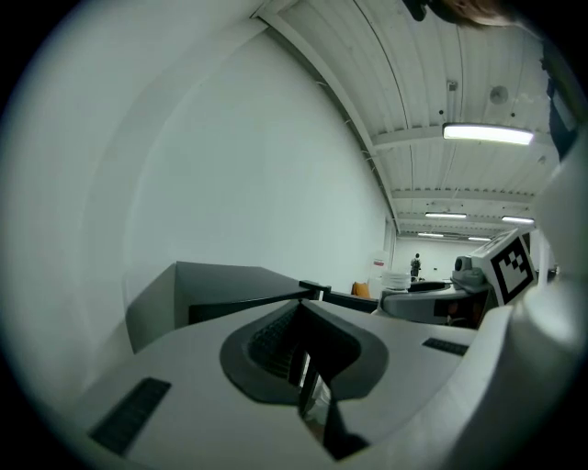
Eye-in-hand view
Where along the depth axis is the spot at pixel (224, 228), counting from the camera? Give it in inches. Maybe 20.9 inches.
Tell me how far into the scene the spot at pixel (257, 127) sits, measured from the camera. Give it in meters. Somewhere near 0.585 meters.
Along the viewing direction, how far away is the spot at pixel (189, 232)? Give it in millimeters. Looks like 431 millimeters.
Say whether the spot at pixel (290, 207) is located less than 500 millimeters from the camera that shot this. no
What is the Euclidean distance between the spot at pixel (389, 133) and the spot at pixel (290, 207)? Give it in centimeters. My estimate is 191.6 centimeters.
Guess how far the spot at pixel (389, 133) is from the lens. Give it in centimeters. That's 145.9 centimeters.
